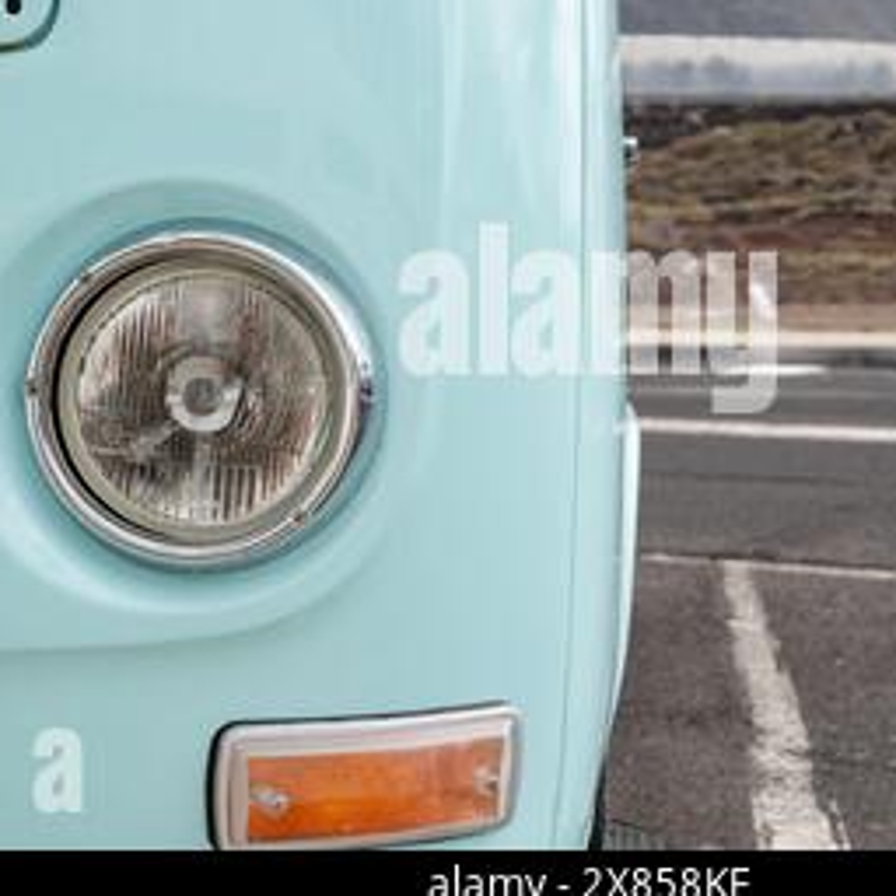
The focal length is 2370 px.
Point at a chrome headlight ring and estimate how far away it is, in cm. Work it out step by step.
Pixel: (197, 397)
Opposite edges: (40, 463), (362, 330)
Size in pixels = √((362 - 40)² + (463 - 330)²) = 348 px
Real size ≈ 18.6 cm
Depth = focal length × real size / size in pixels = 2370 × 18.6 / 348 = 126.7 cm
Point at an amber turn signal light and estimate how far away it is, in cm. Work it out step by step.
Pixel: (365, 782)
Opposite edges: (215, 796), (516, 764)
Size in pixels = √((516 - 215)² + (796 - 764)²) = 303 px
Real size ≈ 16.4 cm
Depth = focal length × real size / size in pixels = 2370 × 16.4 / 303 = 128.3 cm
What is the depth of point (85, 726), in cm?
125.7
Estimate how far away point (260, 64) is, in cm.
124.9
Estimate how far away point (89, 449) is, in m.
1.261
